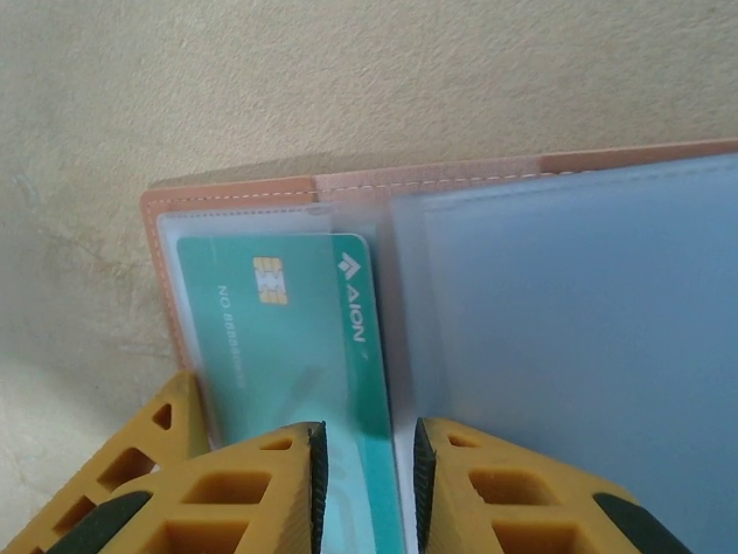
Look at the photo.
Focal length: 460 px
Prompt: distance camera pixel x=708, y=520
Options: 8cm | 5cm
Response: 8cm

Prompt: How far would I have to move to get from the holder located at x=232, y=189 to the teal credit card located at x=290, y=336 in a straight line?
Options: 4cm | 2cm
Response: 4cm

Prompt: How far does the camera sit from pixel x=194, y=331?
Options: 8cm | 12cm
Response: 12cm

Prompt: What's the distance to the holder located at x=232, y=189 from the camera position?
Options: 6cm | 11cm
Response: 11cm

